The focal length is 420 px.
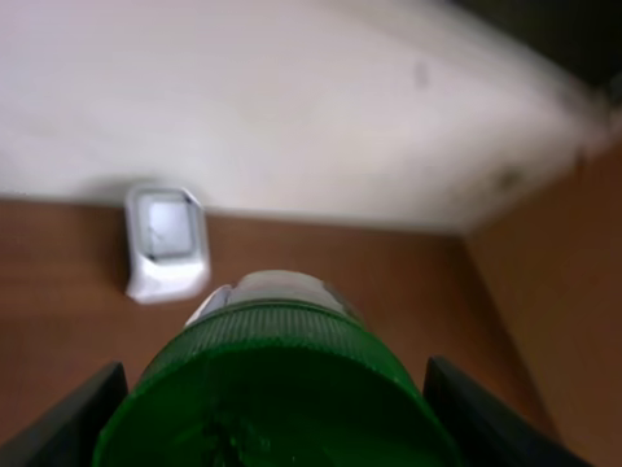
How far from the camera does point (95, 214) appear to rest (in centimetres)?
52.5

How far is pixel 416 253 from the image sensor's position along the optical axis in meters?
0.909

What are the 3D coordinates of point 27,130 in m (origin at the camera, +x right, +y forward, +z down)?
(-0.294, 0.414, -0.107)

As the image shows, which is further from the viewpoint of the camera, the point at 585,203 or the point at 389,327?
the point at 585,203

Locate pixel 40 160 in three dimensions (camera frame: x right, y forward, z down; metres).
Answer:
(-0.307, 0.455, -0.083)

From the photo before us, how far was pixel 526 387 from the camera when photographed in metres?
0.910

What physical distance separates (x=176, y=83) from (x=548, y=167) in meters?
0.833

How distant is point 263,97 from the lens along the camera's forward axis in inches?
19.10

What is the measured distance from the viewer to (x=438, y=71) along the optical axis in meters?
0.544

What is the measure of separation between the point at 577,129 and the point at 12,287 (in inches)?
37.30

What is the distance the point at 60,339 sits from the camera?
0.433m

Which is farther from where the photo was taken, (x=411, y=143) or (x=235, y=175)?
(x=411, y=143)

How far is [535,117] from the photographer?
0.732m

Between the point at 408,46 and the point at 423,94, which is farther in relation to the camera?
the point at 423,94

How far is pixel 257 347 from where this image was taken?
0.235 feet

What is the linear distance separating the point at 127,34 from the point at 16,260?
277 mm

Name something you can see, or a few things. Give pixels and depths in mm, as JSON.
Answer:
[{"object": "green container", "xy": [272, 370], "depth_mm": 77}, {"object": "white scanner", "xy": [166, 243], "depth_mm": 489}]

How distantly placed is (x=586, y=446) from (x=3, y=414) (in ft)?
3.292
